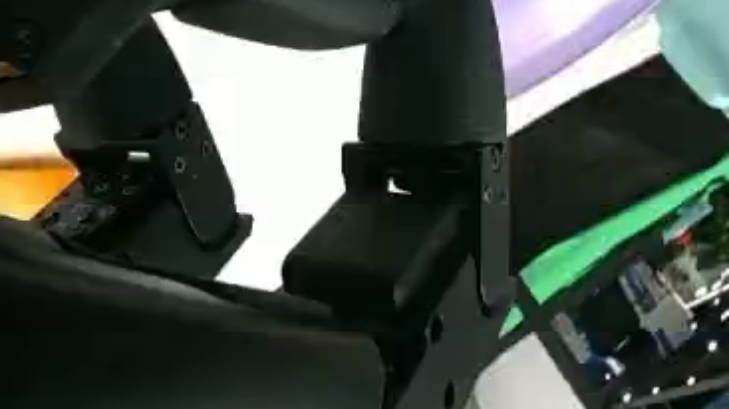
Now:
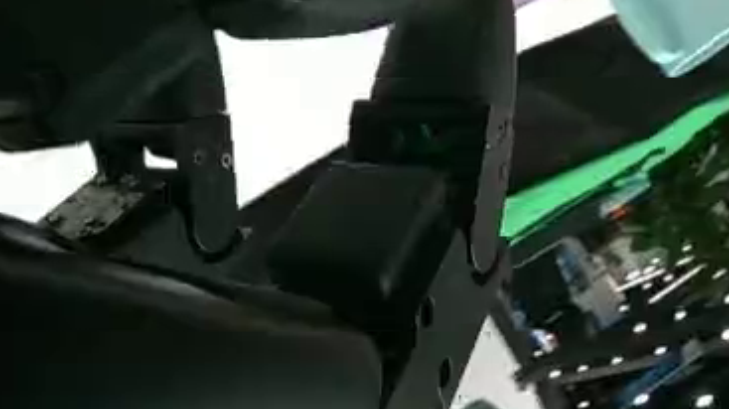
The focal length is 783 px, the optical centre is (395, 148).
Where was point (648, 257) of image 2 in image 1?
[716, 273]
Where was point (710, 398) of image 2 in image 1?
out of view
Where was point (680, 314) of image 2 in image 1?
out of view
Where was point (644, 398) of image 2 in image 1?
out of view
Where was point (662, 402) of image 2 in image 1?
out of view
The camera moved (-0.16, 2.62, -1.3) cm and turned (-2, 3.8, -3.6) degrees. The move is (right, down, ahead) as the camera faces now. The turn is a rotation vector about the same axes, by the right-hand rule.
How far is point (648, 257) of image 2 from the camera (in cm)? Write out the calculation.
In image 1: (716, 273)
Lens distortion: small
With the camera's turn undone = (716, 273) rotated by (2, -3.8, 3.6) degrees = (648, 260)
Disparity in y = 260 - 257 = 3 px, too small to triangulate
Estimated depth: about 467.5 cm
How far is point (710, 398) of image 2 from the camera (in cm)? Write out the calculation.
In image 1: out of view, so can't triangulate
Estimated depth: about 491.9 cm
